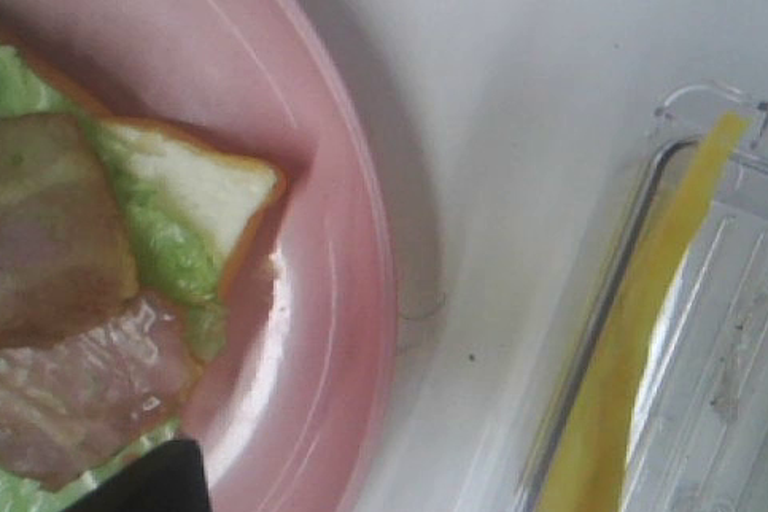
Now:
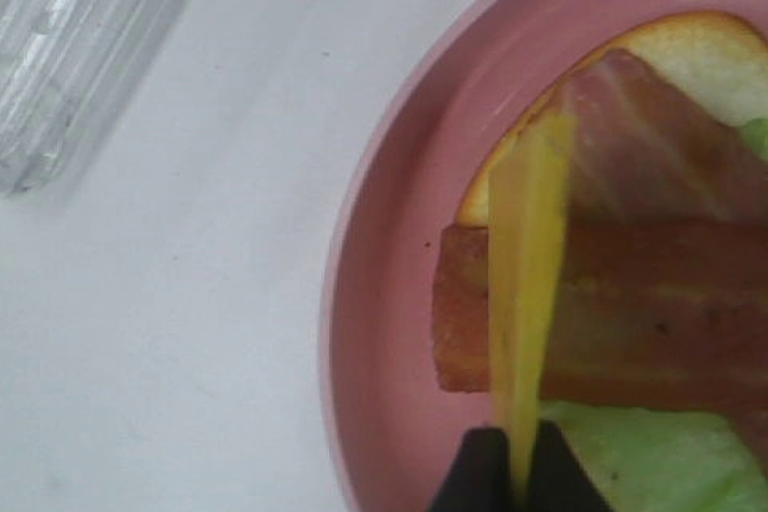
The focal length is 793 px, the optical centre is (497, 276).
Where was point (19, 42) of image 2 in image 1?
out of view
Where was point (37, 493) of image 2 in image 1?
out of view
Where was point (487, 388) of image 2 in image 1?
out of view
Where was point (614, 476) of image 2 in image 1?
out of view
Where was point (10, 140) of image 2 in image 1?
out of view
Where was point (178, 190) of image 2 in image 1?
out of view
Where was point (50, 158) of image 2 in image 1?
out of view
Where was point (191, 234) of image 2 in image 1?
out of view
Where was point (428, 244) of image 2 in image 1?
out of view
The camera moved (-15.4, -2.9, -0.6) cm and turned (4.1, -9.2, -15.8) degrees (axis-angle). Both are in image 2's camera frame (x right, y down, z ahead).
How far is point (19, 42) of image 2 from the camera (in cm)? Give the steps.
In image 1: out of view, so can't triangulate
Depth by eye ≈ 22.3 cm
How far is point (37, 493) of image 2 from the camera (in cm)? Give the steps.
In image 1: out of view, so can't triangulate
Depth by eye ≈ 23.7 cm
